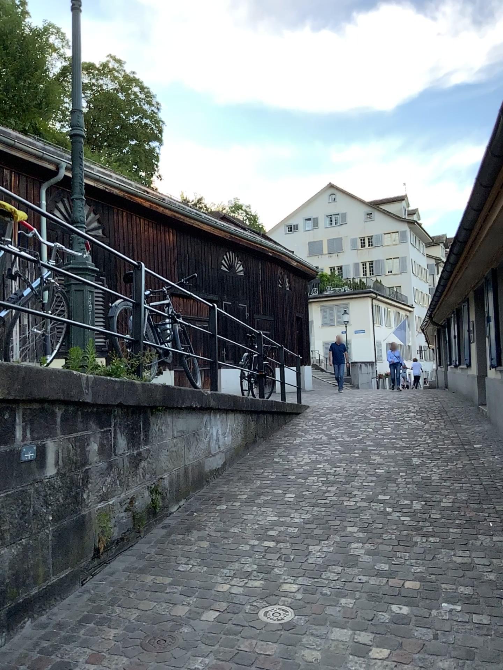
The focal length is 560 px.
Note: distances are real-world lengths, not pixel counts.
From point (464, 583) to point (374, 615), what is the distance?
640mm

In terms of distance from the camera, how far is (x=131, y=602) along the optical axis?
3.03 metres

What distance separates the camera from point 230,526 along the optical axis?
4.16m

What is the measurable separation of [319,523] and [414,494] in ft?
3.45

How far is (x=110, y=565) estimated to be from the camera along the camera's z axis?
351cm

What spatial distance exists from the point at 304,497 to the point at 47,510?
2.41m

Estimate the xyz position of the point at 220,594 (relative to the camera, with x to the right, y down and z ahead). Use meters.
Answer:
(-0.17, 1.48, 3.09)

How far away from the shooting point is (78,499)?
334 cm

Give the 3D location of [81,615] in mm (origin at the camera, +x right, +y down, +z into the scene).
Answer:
(-877, 1491, 2896)

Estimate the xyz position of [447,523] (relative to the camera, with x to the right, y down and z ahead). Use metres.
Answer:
(1.43, 1.42, 4.03)

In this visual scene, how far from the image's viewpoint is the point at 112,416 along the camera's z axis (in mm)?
3762

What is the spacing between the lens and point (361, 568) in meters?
3.36

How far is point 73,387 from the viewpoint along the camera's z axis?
316 cm

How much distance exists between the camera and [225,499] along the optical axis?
483 centimetres

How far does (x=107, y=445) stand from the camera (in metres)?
3.70
